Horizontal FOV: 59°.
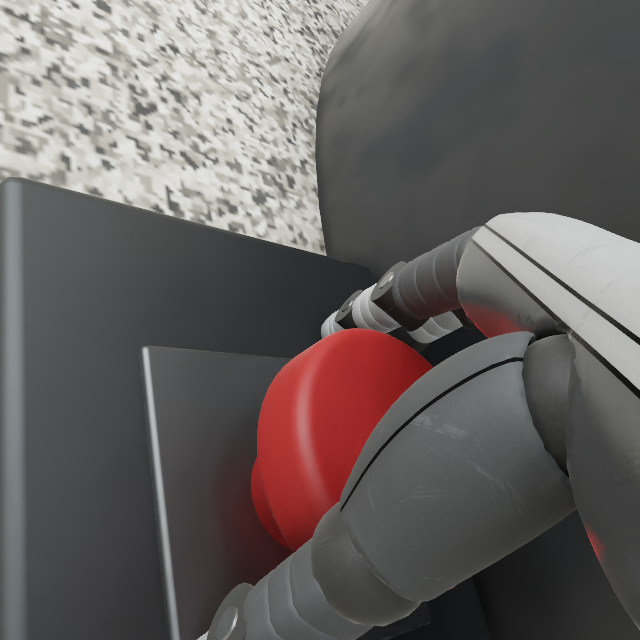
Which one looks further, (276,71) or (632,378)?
(276,71)

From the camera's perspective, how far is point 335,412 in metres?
0.13

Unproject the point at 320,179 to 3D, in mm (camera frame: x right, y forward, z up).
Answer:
(0, 309, 76)

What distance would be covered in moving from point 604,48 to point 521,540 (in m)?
0.17

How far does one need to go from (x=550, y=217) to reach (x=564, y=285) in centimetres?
3.4

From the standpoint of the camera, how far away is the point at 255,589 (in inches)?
4.51

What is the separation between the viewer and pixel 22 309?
0.15m

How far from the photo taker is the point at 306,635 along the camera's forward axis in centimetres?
10.4

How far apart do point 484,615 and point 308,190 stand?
211mm

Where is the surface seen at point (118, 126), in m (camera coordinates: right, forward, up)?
(-0.082, 0.233, 0.079)

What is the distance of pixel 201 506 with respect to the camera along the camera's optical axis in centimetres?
14.9

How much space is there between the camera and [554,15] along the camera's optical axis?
0.690 ft

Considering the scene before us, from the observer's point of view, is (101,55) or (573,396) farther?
(101,55)

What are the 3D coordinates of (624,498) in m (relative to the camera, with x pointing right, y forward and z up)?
(0.034, 0.064, -0.020)

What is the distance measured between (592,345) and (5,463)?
12.3cm

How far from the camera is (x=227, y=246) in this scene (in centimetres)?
20.6

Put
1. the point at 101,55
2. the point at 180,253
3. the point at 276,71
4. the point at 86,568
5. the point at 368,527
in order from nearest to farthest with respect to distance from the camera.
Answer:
the point at 368,527, the point at 86,568, the point at 180,253, the point at 101,55, the point at 276,71

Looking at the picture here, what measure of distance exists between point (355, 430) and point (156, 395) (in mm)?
57

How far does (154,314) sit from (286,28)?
0.28 m

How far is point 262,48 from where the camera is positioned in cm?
34.0

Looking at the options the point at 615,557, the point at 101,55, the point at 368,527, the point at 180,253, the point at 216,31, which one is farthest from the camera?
the point at 216,31

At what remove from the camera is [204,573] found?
5.55 inches

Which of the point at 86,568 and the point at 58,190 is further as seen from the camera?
the point at 58,190
